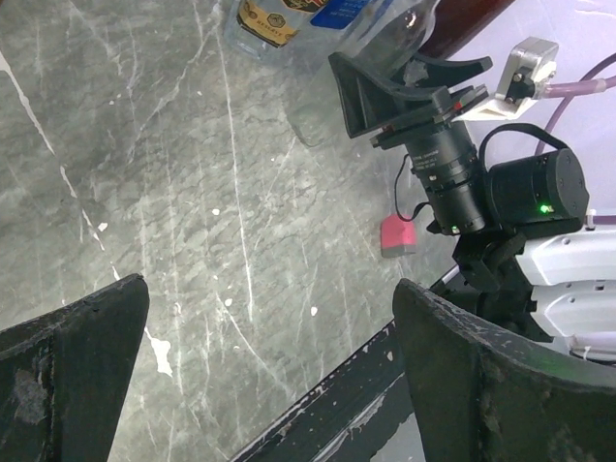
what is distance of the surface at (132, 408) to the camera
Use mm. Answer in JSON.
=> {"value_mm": 359}
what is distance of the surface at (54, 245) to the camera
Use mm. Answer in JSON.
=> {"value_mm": 345}
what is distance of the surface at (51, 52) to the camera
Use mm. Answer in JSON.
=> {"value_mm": 369}
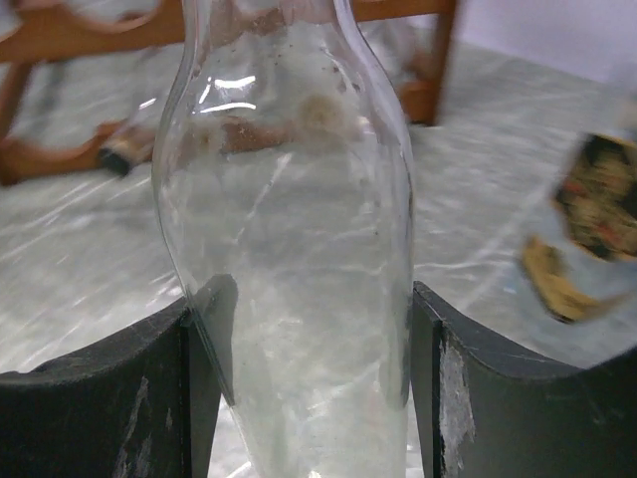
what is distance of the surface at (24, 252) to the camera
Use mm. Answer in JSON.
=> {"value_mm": 368}
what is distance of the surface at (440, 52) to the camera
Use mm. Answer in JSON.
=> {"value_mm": 372}
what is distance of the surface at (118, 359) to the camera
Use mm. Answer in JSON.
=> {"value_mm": 81}
